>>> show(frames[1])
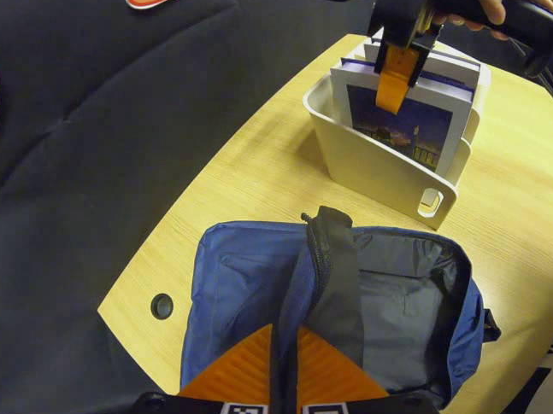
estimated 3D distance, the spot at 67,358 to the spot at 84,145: 48 centimeters
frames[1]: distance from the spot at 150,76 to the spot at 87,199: 23 centimeters
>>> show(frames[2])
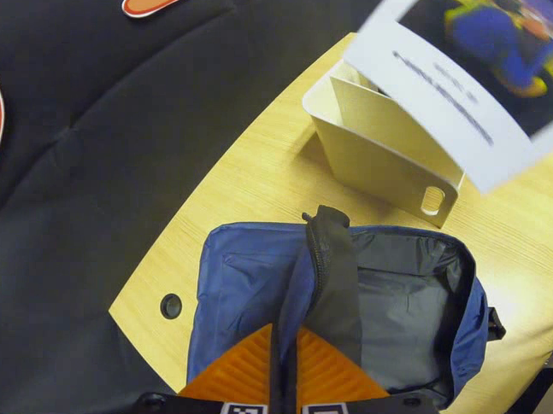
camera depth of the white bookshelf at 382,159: 33 centimeters
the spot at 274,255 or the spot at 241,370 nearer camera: The spot at 241,370
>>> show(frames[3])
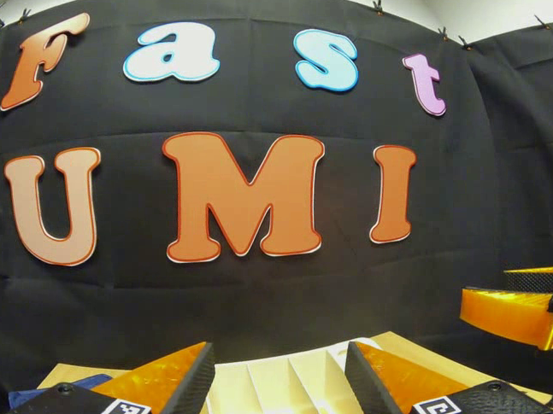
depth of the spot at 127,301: 58 centimeters
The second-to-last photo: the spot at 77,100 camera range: 26 centimeters
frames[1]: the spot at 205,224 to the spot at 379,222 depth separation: 9 centimeters
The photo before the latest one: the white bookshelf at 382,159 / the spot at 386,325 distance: 26 centimeters
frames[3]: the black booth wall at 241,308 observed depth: 67 centimeters
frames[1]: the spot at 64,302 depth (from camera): 38 centimeters
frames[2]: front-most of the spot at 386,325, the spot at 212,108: The spot at 386,325
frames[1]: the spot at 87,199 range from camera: 35 centimeters
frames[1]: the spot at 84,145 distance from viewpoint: 30 centimeters
